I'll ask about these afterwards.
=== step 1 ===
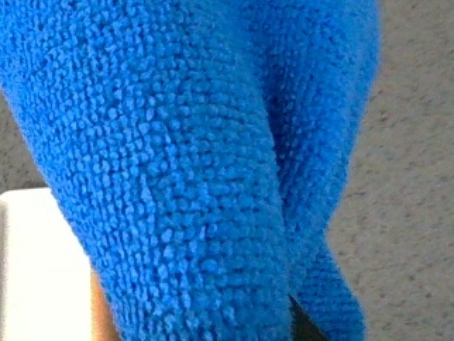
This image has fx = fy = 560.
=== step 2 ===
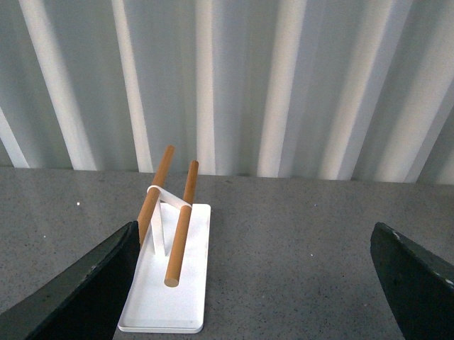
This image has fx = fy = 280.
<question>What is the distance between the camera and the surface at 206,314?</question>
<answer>About 37.7 cm.</answer>
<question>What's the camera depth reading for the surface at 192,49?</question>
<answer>Looks like 54.4 cm.</answer>
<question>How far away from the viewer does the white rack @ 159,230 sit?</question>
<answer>41.9 cm, roughly.</answer>
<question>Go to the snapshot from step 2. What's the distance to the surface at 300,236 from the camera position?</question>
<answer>Roughly 51.3 cm.</answer>
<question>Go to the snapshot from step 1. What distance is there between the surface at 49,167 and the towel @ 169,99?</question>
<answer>Somewhere around 2.0 cm.</answer>
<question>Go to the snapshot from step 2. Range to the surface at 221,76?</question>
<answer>54.6 cm or so.</answer>
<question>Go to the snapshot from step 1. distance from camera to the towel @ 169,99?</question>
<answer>Its depth is about 7.2 cm.</answer>
